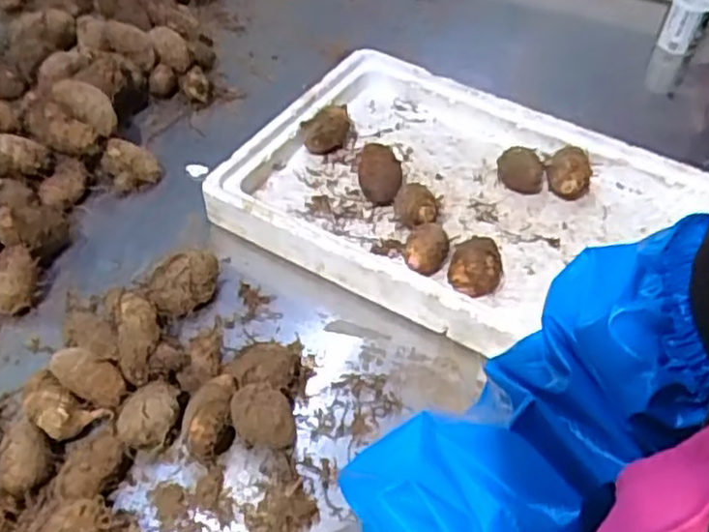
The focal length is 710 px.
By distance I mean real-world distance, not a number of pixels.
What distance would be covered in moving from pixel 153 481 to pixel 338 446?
135 millimetres

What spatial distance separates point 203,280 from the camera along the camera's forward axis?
0.597 metres

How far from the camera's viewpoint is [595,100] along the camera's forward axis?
948 mm

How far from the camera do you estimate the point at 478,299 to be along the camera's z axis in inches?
24.08

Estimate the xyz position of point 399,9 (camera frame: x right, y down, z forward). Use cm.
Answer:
(6.2, -35.1, 97.6)

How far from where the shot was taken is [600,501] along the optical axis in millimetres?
313

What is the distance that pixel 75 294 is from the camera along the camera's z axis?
61.5 cm

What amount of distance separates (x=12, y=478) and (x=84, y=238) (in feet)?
0.807

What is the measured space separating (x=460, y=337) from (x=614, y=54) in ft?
1.913

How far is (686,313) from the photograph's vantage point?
31.0cm

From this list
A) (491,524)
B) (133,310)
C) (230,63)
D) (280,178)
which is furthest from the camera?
(230,63)

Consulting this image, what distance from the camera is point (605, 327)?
1.064 feet

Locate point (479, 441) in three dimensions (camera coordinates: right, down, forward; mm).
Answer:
(59, 83, 336)

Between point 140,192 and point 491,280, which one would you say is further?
point 140,192

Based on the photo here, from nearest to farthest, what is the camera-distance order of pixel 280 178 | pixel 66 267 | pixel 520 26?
pixel 66 267 < pixel 280 178 < pixel 520 26

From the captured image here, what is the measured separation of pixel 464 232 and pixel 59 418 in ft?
1.251

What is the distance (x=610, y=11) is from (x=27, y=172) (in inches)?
31.11

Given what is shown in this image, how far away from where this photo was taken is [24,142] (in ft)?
2.123

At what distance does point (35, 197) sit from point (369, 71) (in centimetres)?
37.1

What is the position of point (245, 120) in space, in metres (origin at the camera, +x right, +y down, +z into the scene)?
(-0.120, -0.160, 0.788)

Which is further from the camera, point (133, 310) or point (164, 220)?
point (164, 220)

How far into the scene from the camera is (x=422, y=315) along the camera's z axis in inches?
23.80

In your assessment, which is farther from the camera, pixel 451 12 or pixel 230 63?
pixel 451 12
